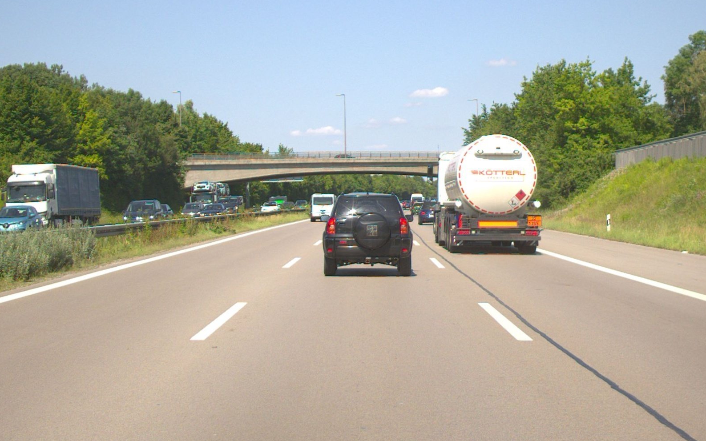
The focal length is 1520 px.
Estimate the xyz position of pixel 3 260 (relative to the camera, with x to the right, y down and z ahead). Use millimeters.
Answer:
(-6272, 706, 27441)

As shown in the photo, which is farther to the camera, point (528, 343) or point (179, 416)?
point (528, 343)

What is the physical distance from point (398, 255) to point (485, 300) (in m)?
5.79

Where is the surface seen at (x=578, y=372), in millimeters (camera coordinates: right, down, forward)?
(2014, 1350, 13599)

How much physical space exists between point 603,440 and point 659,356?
5.55 metres

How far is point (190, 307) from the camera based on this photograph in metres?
21.5

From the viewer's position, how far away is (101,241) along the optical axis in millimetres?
36658

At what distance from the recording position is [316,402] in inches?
449

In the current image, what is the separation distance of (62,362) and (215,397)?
3251 millimetres

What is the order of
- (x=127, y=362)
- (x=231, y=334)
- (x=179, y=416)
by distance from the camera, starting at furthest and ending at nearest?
(x=231, y=334) > (x=127, y=362) > (x=179, y=416)

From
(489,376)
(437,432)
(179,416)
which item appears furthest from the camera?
(489,376)

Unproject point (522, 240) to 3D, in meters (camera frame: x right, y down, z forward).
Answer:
(4.69, 0.56, 42.00)

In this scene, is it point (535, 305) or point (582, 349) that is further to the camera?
point (535, 305)

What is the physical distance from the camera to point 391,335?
56.3 ft

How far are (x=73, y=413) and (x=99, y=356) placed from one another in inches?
155

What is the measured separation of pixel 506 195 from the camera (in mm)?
42127

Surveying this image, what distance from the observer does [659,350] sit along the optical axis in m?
15.6

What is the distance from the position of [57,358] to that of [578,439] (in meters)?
6.37

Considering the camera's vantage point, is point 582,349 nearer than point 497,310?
Yes

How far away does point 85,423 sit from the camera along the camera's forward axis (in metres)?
10.4

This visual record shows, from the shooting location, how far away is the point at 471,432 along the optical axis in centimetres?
999

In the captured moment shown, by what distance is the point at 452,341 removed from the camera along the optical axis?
16.4m

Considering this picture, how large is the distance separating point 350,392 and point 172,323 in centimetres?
697
